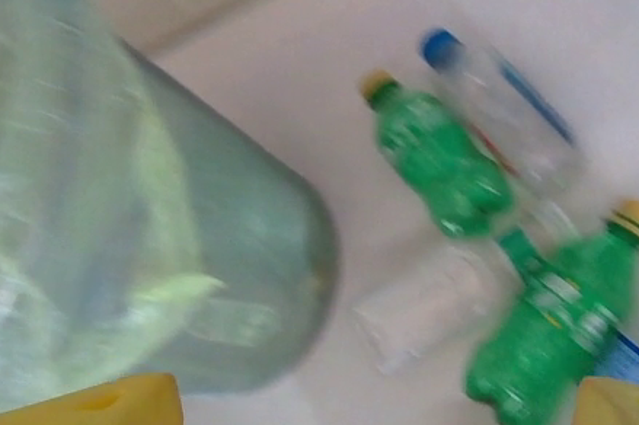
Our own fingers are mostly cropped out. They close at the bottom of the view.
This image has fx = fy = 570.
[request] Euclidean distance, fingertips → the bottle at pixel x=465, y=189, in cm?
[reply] Approx. 31.5 centimetres
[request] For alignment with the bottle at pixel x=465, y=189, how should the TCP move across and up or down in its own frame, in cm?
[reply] 6.2 centimetres right and 10.0 centimetres down
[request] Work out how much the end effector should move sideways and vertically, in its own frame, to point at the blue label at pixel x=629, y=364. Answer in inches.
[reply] 5.6 inches right and 6.1 inches down
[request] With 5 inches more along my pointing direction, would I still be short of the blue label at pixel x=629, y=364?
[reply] Yes
